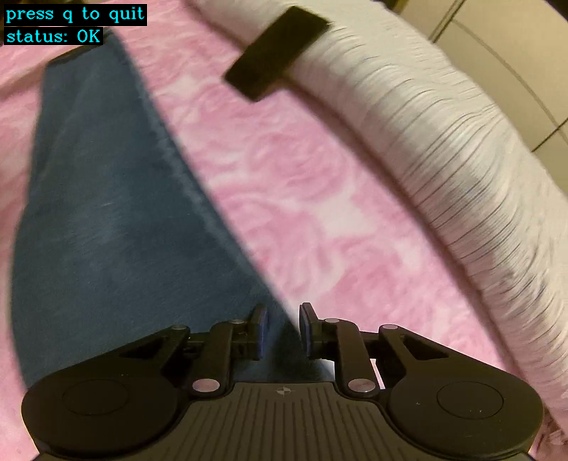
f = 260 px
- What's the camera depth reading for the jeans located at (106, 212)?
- Maybe 19.3 cm.
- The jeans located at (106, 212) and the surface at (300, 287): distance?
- Roughly 18.2 cm in a straight line.
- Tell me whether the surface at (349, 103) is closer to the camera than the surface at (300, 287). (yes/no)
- No.
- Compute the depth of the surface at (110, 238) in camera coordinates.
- Depth: 18.5 cm.
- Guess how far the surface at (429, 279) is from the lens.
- It's 25.5 cm away.
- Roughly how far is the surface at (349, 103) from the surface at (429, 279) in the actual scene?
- Looks like 22.8 cm.
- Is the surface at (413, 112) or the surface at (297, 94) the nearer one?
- Going with the surface at (413, 112).
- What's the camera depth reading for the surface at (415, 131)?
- I'd estimate 24.2 cm.
